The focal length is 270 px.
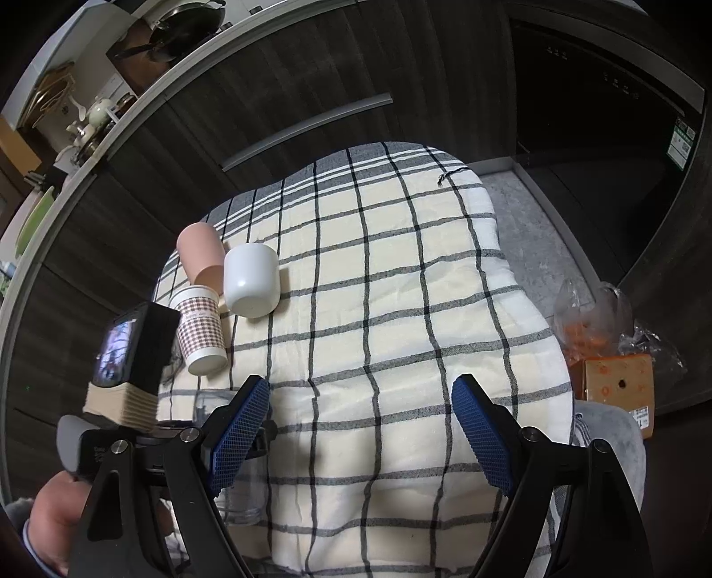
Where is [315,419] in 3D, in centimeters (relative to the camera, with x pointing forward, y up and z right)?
(23.7, -10.7, -4.2)

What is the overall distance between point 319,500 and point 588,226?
2.686ft

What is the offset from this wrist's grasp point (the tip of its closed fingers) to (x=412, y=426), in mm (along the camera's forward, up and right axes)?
(80, -64, 42)

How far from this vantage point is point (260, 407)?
0.10 metres

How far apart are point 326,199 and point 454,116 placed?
65.1 centimetres

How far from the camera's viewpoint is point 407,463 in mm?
194

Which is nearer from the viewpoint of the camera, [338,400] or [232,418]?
[232,418]

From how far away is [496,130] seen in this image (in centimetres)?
72.3

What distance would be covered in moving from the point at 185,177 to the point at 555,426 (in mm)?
1111

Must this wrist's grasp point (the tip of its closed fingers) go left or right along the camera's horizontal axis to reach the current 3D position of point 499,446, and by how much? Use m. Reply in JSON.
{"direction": "right", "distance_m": 0.041}

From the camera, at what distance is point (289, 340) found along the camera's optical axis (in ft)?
0.94

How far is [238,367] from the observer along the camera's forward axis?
0.29m

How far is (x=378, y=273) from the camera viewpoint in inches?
11.37

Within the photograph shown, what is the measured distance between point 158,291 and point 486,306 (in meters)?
0.56

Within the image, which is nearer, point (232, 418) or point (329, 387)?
point (232, 418)

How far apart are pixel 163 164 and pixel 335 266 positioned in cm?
85.8

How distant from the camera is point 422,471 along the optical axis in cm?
18.7

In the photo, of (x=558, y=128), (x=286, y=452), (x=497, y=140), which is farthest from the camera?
(x=497, y=140)

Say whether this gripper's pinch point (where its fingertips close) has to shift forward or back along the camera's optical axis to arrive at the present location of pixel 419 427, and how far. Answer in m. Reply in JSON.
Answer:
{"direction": "forward", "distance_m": 0.077}

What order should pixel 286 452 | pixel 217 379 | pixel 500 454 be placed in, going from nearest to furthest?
1. pixel 500 454
2. pixel 286 452
3. pixel 217 379

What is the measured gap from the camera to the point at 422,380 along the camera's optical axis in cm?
22.4

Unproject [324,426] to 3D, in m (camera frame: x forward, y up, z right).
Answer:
(0.231, -0.111, -0.033)

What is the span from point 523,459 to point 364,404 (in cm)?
18.0

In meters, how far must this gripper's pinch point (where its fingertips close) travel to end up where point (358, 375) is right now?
0.12

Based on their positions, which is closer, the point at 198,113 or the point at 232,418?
the point at 232,418

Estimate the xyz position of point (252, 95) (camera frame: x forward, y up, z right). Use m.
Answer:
(0.566, 0.597, -0.306)

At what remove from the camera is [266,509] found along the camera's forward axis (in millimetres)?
203
